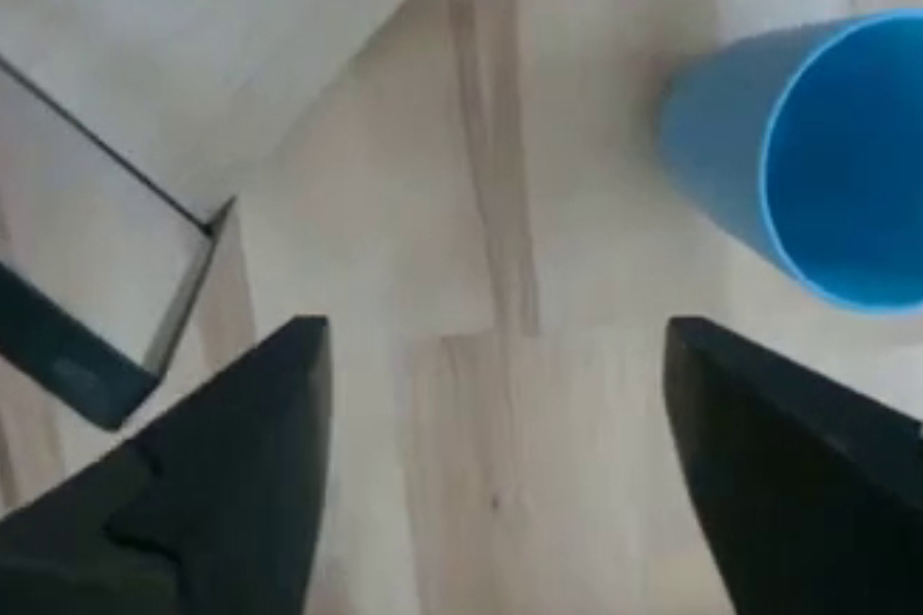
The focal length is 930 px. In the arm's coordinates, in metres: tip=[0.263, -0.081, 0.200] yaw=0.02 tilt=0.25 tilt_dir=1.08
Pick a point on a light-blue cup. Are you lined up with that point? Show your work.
Light-blue cup: pixel (864, 160)
Where the gripper would land: (392, 163)
Offset right in the picture: about 0.150 m
Offset up in the picture: about 0.003 m
Picture right, in the arm's axes = (cos(yaw), sin(yaw)) = (cos(0.02), sin(0.02)) = (1.000, 0.020)
Picture up, in the arm's axes = (-sin(yaw), cos(yaw)) = (-0.020, 1.000)
Move = offset right * picture right + offset up * picture up = 0.150 * (1.000, 0.020) + 0.003 * (-0.020, 1.000) = (0.150, 0.006) m
New position = tip + move = (0.263, -0.081) + (0.150, 0.006) = (0.413, -0.075) m
Length of the move = sqrt(0.150^2 + 0.006^2) = 0.150 m
Lined up (within 0.02 m)? 0.150 >= 0.02, so no
